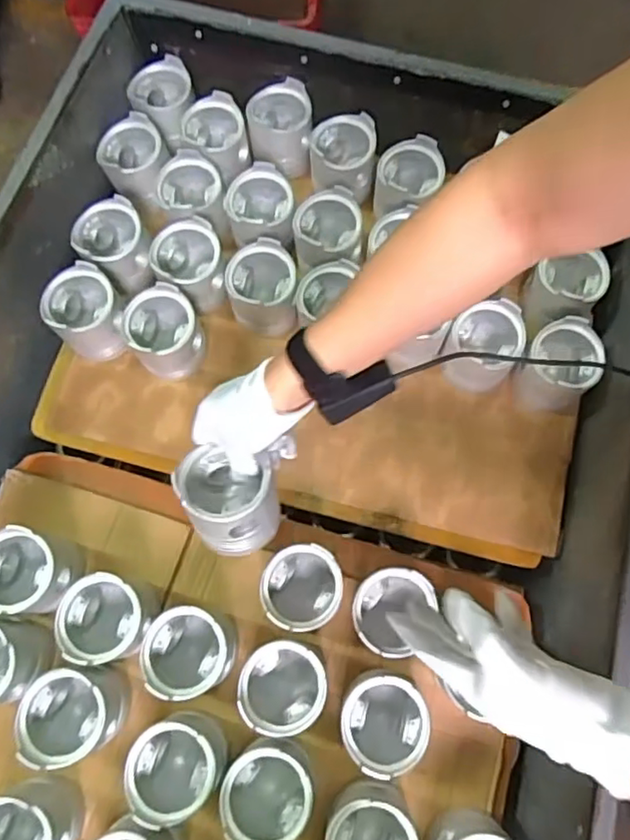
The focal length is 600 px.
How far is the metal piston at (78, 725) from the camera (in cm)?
61.1
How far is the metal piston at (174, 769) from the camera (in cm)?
59.2
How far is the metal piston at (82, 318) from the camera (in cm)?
73.7
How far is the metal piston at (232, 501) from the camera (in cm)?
55.8
